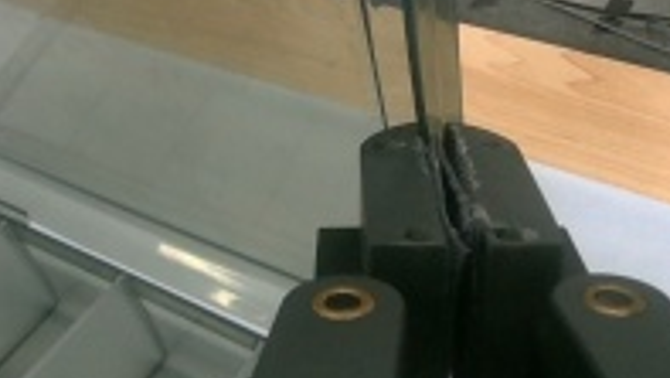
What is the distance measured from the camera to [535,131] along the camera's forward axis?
32.2 centimetres

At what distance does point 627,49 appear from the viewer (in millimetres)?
1472

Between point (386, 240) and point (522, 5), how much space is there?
1650 millimetres

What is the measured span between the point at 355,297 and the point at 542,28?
1585 millimetres

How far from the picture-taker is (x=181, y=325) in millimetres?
211

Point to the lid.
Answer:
(120,8)

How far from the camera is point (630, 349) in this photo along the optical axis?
2.63 inches

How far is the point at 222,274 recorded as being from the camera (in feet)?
0.671

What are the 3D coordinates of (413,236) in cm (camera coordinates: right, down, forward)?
(0.9, 0.6, 8.7)

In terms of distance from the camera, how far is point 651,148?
0.307 metres

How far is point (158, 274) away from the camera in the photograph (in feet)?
0.677

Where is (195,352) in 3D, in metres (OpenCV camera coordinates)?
(-0.041, 0.048, 0.219)

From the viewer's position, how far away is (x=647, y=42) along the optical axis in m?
1.482

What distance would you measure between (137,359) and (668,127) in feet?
0.777

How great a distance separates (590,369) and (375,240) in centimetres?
2.9
